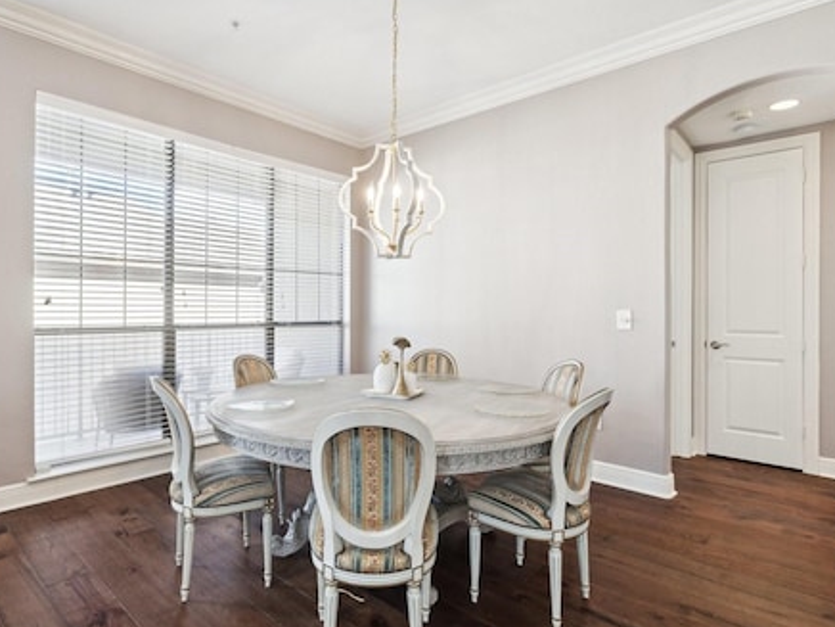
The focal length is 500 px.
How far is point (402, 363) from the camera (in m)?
2.50
